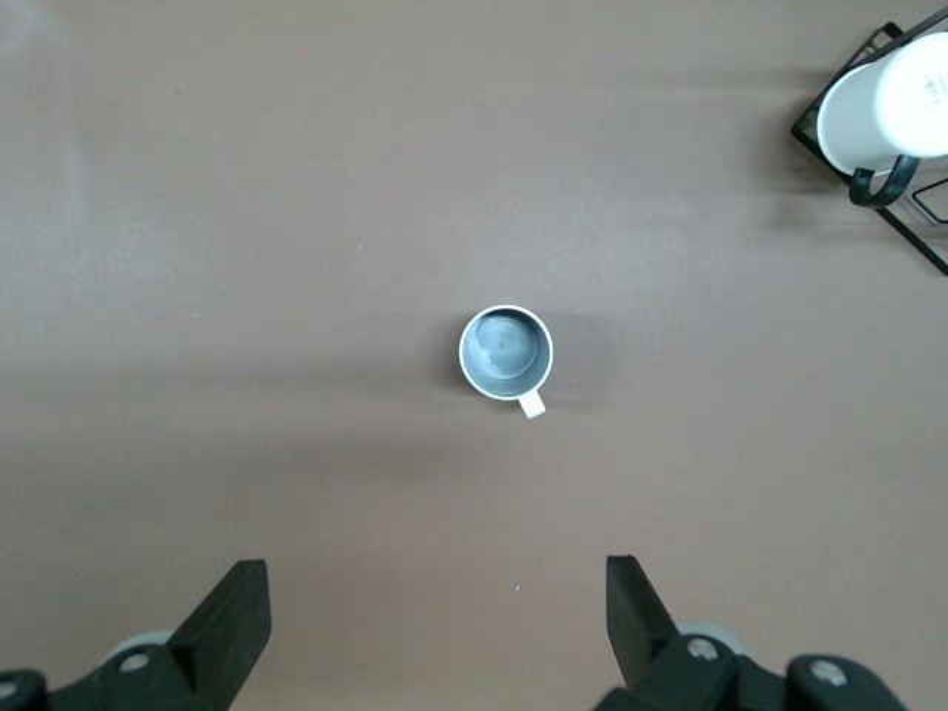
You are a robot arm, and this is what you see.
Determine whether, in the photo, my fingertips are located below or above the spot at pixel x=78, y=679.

above

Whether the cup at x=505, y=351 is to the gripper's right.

yes

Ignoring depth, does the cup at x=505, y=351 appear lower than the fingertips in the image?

no

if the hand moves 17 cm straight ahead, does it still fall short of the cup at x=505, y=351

yes

